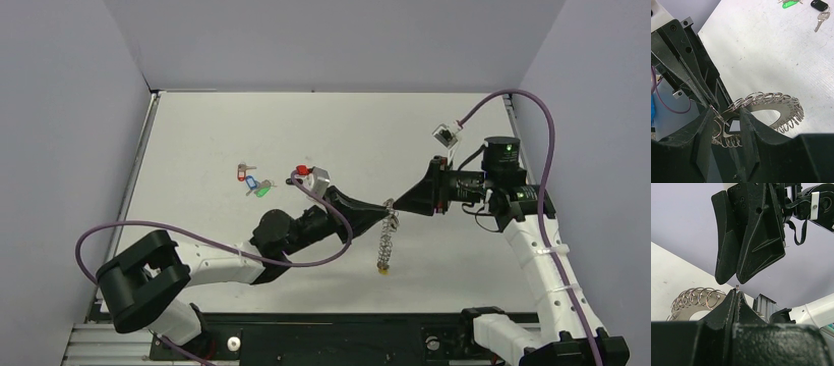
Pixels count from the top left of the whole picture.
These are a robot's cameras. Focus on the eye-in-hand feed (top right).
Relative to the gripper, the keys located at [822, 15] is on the right.
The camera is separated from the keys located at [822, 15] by 37.2 cm.
